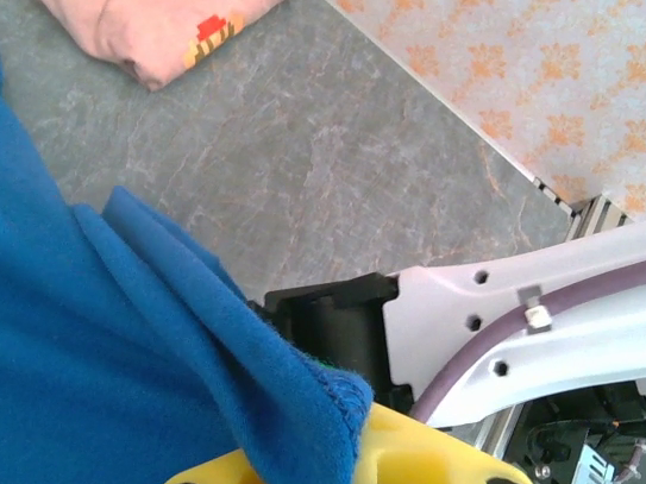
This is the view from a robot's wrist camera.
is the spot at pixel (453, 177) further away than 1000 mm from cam no
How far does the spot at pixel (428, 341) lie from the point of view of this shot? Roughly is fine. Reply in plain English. The camera is 181 mm from the spot at pixel (428, 341).
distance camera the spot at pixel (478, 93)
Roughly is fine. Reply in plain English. It's about 661 mm away.
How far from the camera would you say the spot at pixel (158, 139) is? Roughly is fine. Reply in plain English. It's about 444 mm away.
